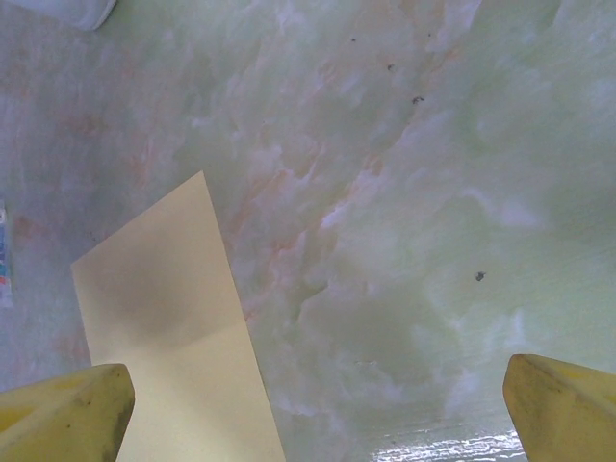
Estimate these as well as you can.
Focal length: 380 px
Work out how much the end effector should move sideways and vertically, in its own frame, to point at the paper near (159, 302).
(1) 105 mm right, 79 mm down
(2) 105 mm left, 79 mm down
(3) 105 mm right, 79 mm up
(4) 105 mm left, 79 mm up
(2) 105 mm left, 79 mm down
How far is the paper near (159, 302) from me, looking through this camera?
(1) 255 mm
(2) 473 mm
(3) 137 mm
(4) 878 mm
(1) 255 mm
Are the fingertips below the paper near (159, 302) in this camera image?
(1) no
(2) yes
(2) yes
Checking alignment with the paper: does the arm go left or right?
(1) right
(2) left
(2) left
